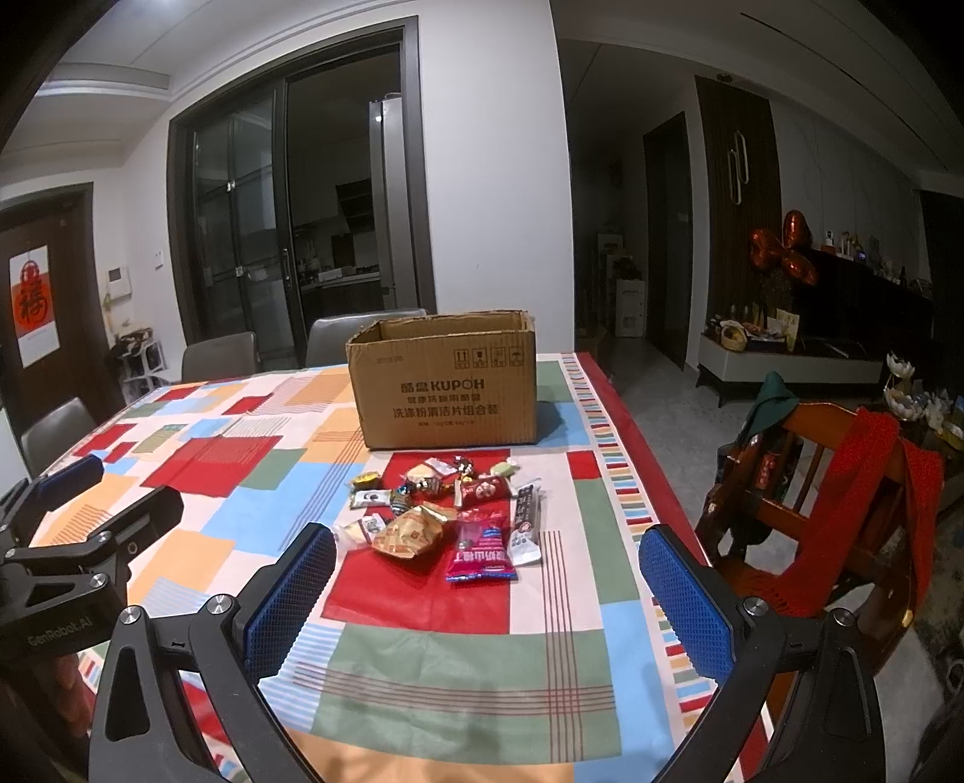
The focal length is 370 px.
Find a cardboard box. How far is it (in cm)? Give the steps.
Pixel: (449, 385)
Edge pixels: (351, 384), (536, 376)
Size in pixels = sqrt((536 - 351)**2 + (384 - 376)**2) = 185 px
Actual size ~ 23.0 cm
Depth = focal length * actual size / size in pixels = 370 * 23.0 / 185 = 46.0 cm
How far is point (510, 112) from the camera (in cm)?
114.7
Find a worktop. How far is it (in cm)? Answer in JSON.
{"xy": [421, 656], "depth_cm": 22.7}
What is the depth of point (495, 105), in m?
1.133
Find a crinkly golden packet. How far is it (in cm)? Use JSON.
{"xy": [412, 530], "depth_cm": 30.9}
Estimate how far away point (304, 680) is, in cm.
19.8
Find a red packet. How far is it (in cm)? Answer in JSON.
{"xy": [481, 553], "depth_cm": 29.8}
